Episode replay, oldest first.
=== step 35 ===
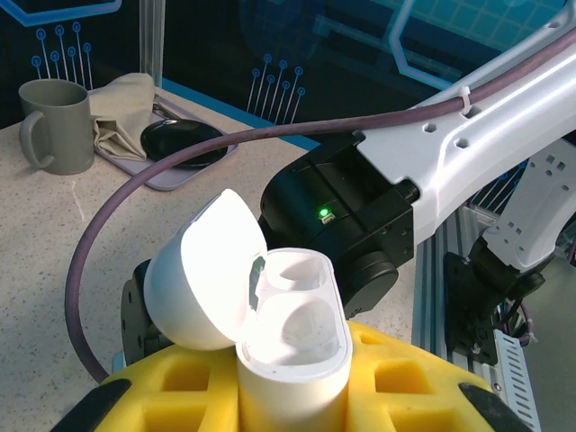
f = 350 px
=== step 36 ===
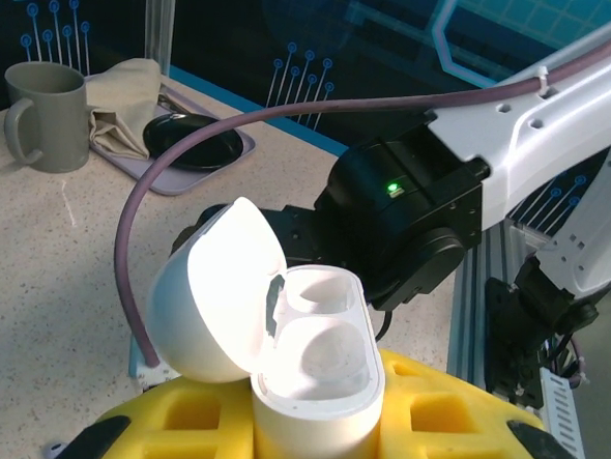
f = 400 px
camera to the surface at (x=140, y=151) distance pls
581 mm

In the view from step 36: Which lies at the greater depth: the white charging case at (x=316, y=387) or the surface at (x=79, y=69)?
the surface at (x=79, y=69)

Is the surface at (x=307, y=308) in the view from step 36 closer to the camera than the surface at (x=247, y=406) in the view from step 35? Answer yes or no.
no

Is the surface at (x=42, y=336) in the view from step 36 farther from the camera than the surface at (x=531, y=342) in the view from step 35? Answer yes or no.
no

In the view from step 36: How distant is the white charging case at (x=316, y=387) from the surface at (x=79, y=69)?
792 mm

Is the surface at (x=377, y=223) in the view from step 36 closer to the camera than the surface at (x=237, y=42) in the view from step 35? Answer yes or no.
yes

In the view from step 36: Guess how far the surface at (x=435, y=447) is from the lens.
55 mm

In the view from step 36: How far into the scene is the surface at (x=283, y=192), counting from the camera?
636 mm

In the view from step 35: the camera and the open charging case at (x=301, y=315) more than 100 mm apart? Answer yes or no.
no

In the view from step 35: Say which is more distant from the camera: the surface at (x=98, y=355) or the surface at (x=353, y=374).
the surface at (x=98, y=355)

